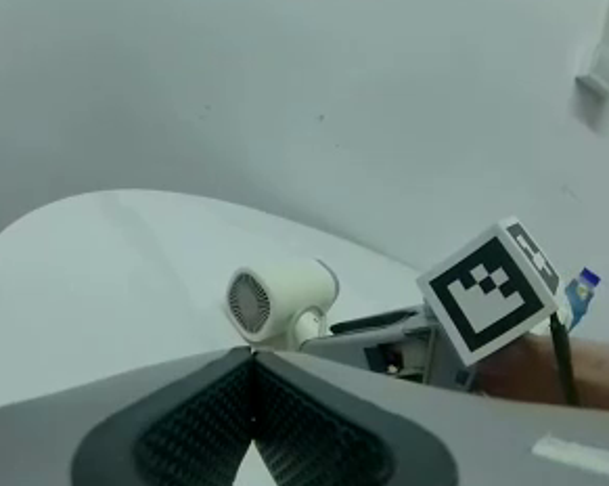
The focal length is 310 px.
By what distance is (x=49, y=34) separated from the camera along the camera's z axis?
1.979ft

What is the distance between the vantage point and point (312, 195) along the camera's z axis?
0.714 meters

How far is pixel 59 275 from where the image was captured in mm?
257

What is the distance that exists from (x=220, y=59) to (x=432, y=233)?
2.054 ft

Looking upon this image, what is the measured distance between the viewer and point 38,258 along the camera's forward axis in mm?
256

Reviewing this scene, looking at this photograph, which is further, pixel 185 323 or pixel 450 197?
pixel 450 197

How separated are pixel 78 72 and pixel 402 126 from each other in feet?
2.790

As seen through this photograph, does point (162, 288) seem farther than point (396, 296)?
No

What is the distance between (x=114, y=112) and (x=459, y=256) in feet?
2.733

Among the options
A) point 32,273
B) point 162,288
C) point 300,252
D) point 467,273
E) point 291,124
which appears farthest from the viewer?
point 291,124

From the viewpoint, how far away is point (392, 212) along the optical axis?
28.12 inches

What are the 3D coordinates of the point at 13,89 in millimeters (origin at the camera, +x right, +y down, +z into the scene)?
(-916, -473, 668)

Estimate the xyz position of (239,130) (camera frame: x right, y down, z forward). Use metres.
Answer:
(-0.143, -0.254, 0.673)

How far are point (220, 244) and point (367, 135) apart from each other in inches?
15.75

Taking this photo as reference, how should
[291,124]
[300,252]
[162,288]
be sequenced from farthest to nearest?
1. [291,124]
2. [300,252]
3. [162,288]

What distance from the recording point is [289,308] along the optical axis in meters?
0.306

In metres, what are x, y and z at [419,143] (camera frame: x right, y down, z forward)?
(0.253, -0.208, 0.654)

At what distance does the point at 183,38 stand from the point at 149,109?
0.637ft

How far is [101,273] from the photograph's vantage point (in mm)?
292

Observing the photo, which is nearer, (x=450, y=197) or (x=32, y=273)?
(x=32, y=273)

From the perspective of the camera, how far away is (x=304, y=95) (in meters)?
0.634

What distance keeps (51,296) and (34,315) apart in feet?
0.093

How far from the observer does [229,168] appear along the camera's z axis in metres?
0.707
